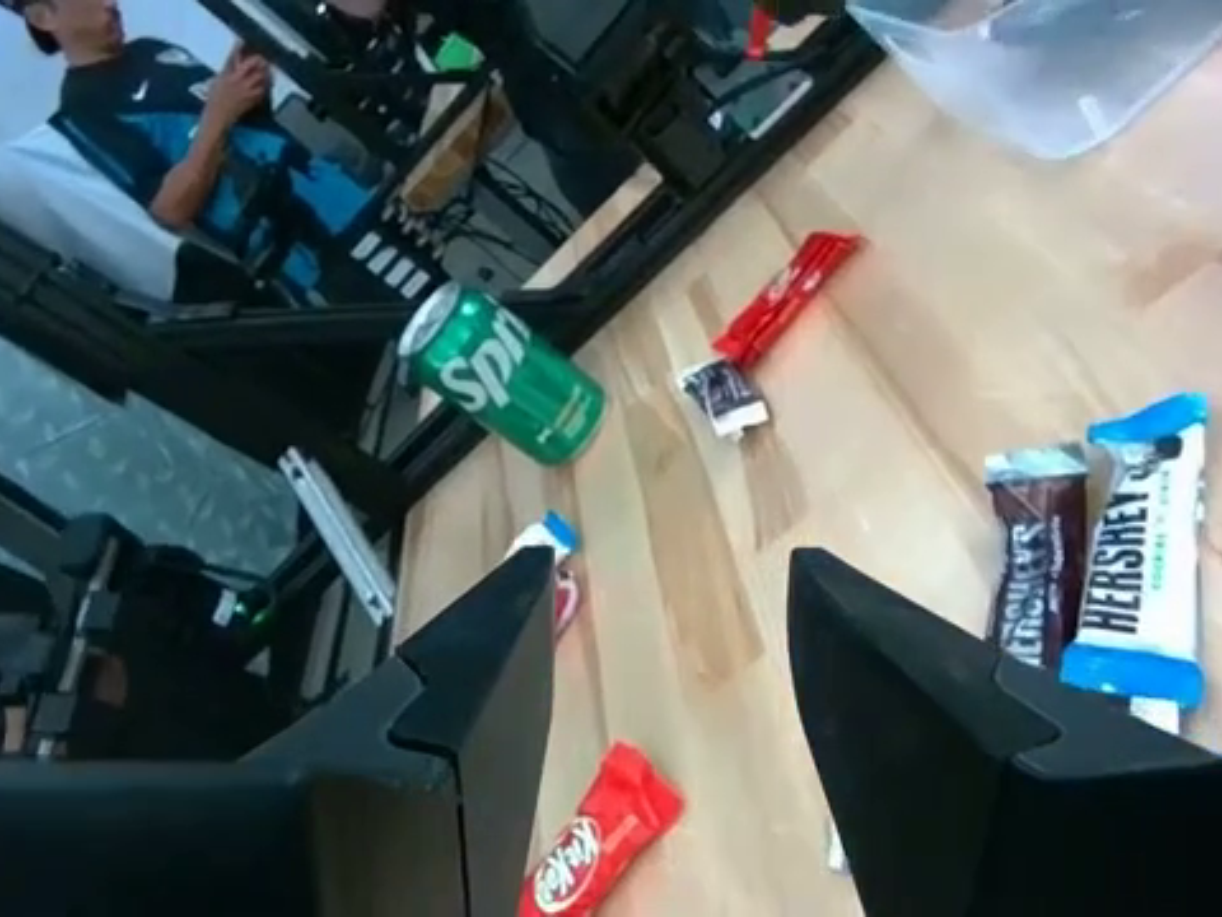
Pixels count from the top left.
If you nudge a selection box from the blue bar at (x=1139, y=551) to the red bar at (x=785, y=291) on this image using arrow keys, do you press right or left?
Answer: left
Were both items moved onto the same ray from the camera without changing their distances, which would be the occluder, the blue bar at (x=1139, y=551) or the red bar at (x=785, y=291)?
Answer: the blue bar
If the blue bar at (x=1139, y=551) were pushed a little toward the left edge of the frame, would it get farther from the centre?
Answer: no
If someone wrongly assumed the blue bar at (x=1139, y=551) and the red bar at (x=785, y=291) were equally far from the camera, would they overestimate or underestimate how big the blue bar at (x=1139, y=551) is compared with the red bar at (x=785, y=291)?
Answer: overestimate
